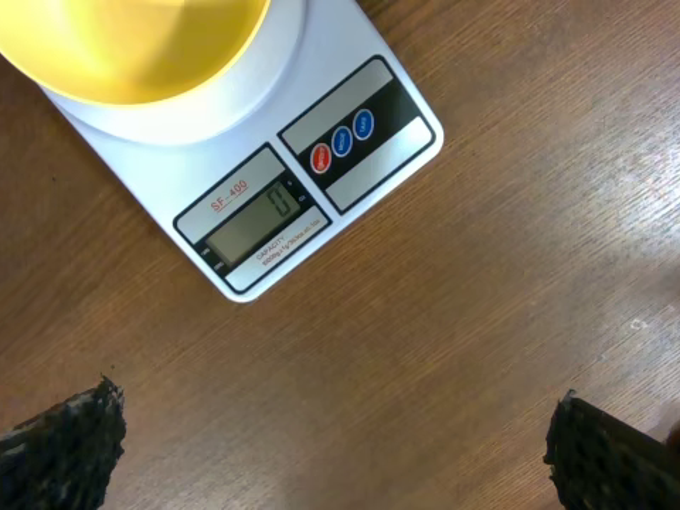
(1) In the wrist camera image, what side-to-side and up-down translation aligns the tool tip with the pale-yellow bowl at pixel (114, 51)?
A: right 10.6 centimeters; up 6.4 centimeters
B: left 10.6 centimeters; up 6.4 centimeters
C: left 10.6 centimeters; down 6.4 centimeters
D: right 10.6 centimeters; down 6.4 centimeters
Solution: B
(2) Before approaching the white scale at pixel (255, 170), how far must I move horizontally and vertically to be lined up?
A: right 4.6 centimeters; up 0.5 centimeters
B: left 4.6 centimeters; up 0.5 centimeters
Solution: B
(3) Is the display positioned less than 8 centimeters from the arm's fingertips?
A: Yes
B: No
Solution: B
(4) Would the hand remain short of the white scale following a 6.8 centimeters forward move along its axis?
A: No
B: Yes
Solution: B
